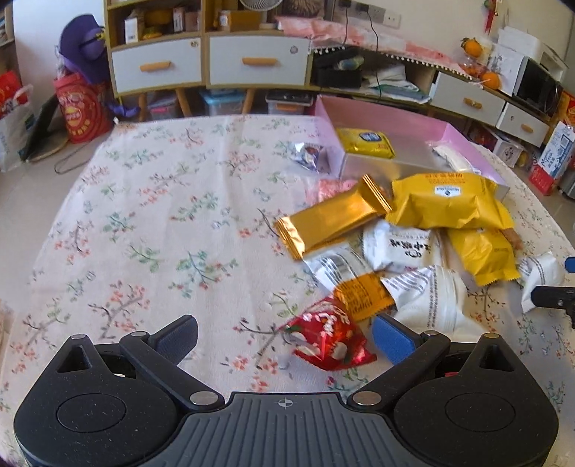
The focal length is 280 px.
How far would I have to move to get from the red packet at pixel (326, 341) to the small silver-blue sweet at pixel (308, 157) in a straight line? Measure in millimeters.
~225mm
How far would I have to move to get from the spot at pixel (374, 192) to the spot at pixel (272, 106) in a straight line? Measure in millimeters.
~952mm
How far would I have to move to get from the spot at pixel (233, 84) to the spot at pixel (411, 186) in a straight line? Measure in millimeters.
~937mm
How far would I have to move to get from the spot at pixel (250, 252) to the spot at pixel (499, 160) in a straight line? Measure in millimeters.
~580mm
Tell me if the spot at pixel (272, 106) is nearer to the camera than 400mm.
no
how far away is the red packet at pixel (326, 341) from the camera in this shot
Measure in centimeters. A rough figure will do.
~15cm
